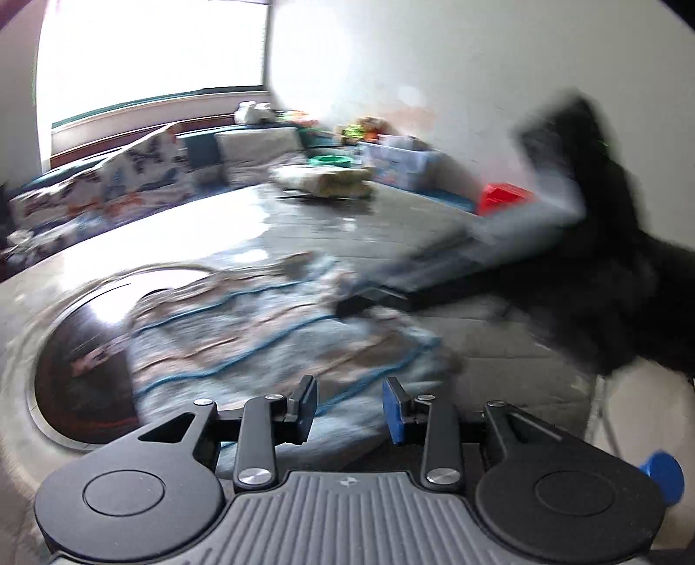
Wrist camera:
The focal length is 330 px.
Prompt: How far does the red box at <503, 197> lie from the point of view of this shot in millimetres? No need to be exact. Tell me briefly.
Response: Around 1332 millimetres.

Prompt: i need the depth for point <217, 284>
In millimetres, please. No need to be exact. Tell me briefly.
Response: About 268 millimetres.

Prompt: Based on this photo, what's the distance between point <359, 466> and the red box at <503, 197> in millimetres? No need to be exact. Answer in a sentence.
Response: It's about 1485 millimetres.

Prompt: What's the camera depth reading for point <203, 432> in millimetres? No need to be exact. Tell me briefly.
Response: 78 millimetres or so.

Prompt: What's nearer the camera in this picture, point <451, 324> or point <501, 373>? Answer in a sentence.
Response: Point <501, 373> sits closer.

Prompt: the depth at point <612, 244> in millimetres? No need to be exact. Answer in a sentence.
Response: It's roughly 121 millimetres from the lens.

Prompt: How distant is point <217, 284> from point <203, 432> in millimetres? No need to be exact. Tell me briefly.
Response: ~211 millimetres

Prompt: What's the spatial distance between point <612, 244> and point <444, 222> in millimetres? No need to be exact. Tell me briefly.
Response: Roughly 418 millimetres.

